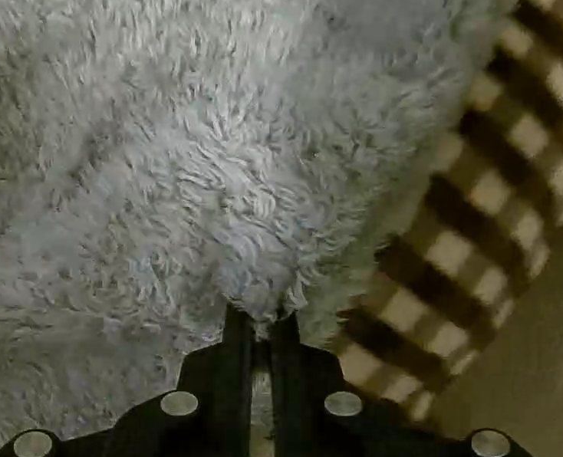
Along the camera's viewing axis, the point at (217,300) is 12.1 centimetres out.
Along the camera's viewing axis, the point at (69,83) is 13.0 centimetres out.
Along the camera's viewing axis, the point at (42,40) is 13.0 centimetres out.
